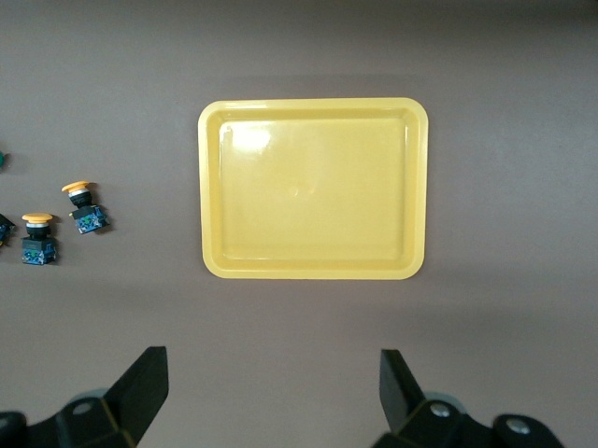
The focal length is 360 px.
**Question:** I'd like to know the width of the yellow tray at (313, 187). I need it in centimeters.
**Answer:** Looks like 33.7cm.

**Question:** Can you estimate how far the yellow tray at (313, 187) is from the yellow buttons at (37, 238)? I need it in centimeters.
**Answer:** About 44.3cm, straight-line.

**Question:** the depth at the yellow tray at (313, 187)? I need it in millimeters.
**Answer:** The depth is 559mm.

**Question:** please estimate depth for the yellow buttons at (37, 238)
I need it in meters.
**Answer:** Estimated at 0.567m.

